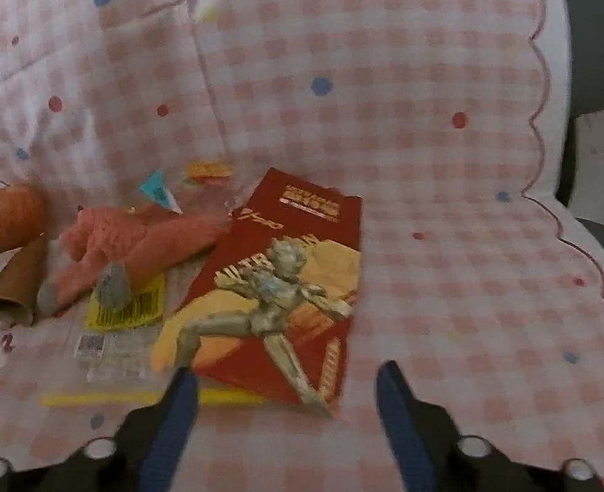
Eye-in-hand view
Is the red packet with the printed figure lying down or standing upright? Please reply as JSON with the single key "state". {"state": "lying down"}
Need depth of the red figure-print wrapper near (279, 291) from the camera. Roughly 0.197m
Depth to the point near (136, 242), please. Roughly 0.211m
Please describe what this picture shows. A two-fingered gripper faces a pink checked cloth with coloured dots, on which lie a red packet printed with a figure, a clear plastic package, a coral-coloured soft item and other small objects.
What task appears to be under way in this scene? Possibly picking up assorted items
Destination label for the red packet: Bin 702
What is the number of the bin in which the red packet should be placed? Bin 702
